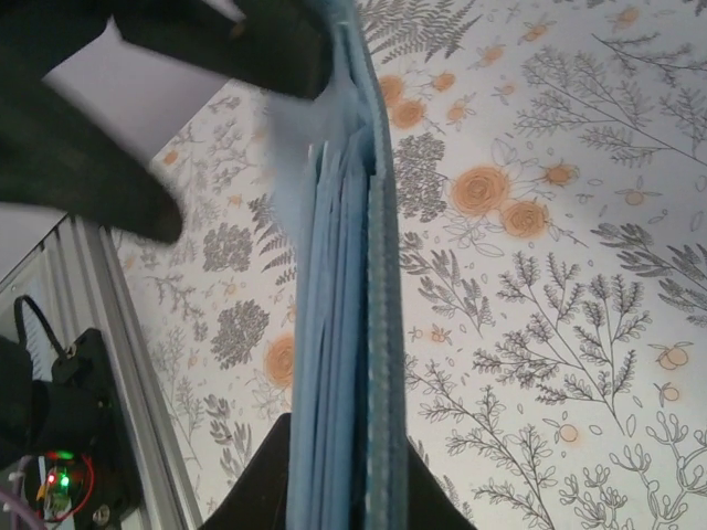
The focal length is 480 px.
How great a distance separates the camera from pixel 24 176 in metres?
0.085

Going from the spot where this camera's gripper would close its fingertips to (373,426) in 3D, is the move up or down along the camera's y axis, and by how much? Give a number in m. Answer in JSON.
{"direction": "up", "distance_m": 0.019}

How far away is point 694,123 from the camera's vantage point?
0.301m

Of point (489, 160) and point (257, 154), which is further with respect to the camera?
point (257, 154)

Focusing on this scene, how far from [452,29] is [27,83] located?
0.426 meters

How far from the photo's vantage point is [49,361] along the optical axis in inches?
19.95

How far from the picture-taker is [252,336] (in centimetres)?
39.7

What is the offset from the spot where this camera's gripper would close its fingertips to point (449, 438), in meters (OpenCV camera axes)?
(0.061, 0.073, 0.199)

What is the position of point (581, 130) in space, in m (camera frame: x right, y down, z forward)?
(0.156, -0.092, 0.332)

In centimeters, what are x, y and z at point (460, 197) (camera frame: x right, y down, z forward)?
(7.8, -5.0, 35.6)

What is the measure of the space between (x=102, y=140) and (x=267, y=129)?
1.460 ft

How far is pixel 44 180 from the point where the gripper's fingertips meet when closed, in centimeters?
7.4

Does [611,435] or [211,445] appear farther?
[211,445]

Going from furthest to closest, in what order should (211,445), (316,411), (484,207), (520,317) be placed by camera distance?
(211,445), (484,207), (520,317), (316,411)

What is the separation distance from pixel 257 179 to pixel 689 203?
0.349 m

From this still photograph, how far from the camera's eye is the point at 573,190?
319mm

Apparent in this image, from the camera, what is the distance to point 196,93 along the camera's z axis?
0.591m

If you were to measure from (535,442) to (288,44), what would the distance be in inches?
10.11

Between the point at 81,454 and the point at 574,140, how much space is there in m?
0.474

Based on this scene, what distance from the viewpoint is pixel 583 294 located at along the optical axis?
0.956ft

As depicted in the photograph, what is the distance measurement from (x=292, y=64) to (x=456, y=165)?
0.287 m

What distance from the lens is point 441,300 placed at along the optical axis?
13.05 inches

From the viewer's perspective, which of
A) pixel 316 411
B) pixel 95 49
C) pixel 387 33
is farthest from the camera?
pixel 95 49

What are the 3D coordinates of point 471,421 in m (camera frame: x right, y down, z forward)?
(0.072, 0.096, 0.292)

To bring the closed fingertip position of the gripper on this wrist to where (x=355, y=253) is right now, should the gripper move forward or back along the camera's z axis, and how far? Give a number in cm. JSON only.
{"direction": "back", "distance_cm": 4.2}

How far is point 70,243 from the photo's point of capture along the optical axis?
0.588 meters

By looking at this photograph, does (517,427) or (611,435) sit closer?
(611,435)
